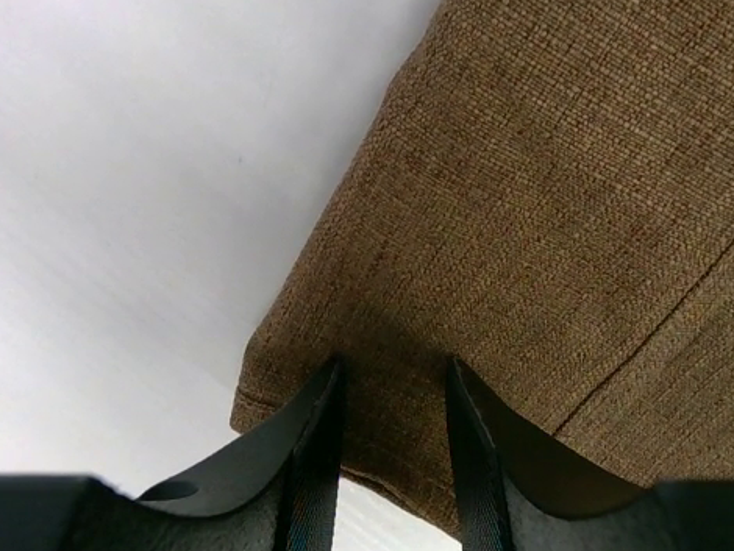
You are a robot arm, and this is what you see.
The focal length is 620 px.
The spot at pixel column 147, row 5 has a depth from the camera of 13.3 cm.
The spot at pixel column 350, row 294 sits 14.1 cm from the camera.
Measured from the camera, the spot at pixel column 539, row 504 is 6.6 cm away.
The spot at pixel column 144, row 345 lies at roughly 16.1 cm from the camera.
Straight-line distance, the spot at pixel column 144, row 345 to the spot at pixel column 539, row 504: 12.2 cm.
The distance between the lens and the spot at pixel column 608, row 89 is 12.0 cm.
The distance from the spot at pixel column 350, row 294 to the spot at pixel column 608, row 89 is 6.9 cm.
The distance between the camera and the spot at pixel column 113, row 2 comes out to 13.4 cm.
